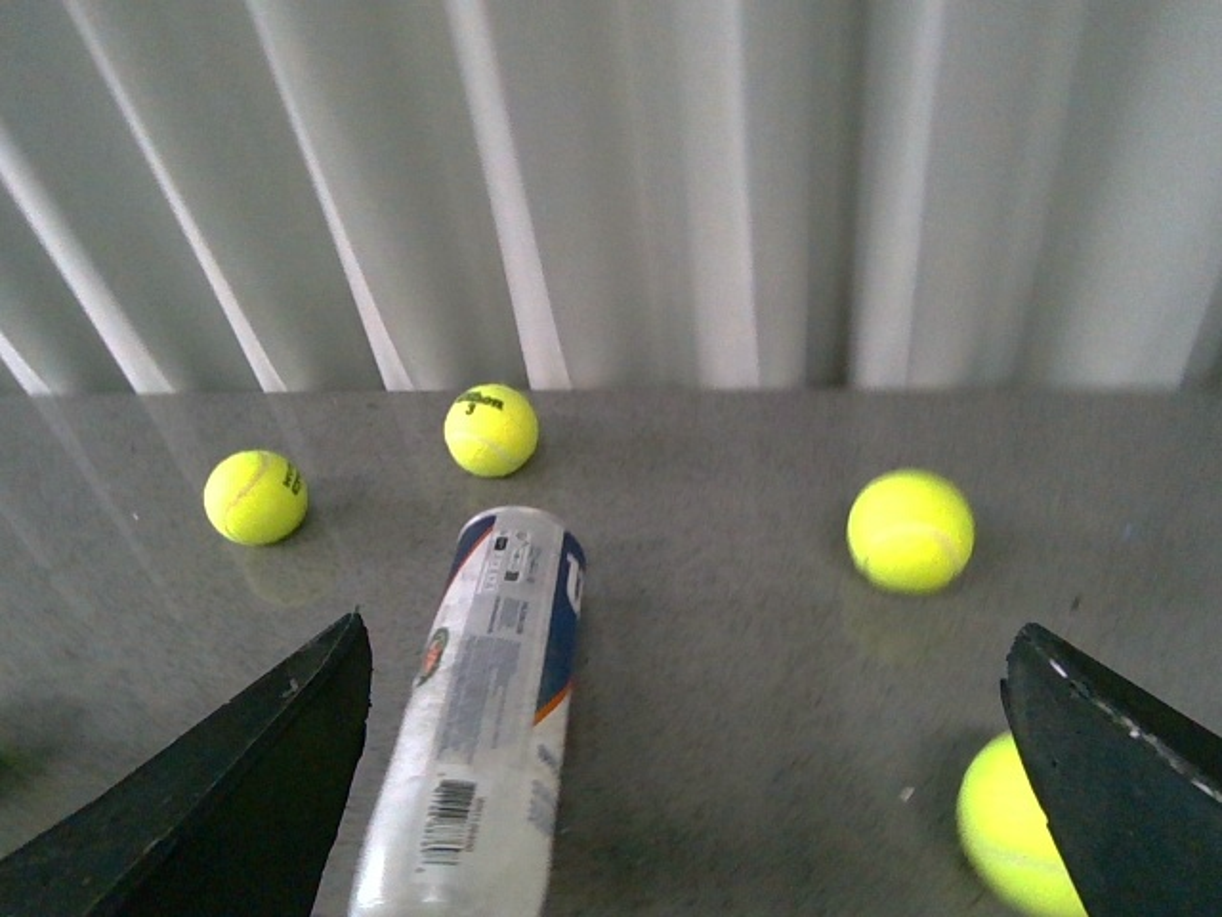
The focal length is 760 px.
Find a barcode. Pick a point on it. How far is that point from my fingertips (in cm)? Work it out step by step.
Where the fingertips would meet: at (671, 638), depth ≈ 10.0 cm
Barcode: at (443, 839), depth ≈ 28.7 cm
Ahead = object depth - fingertip depth = 28.7 - 10.0 = 18.7 cm
Right of the fingertips ≈ -7.2 cm
Down from the fingertips ≈ 11.9 cm
Straight-line distance = sqrt(ahead^2 + right^2 + down^2) = sqrt(18.7^2 + (-7.2)^2 + 11.9^2) = 23.3 cm
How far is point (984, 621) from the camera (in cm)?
41.8
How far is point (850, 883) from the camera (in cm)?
32.2
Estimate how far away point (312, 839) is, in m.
0.085
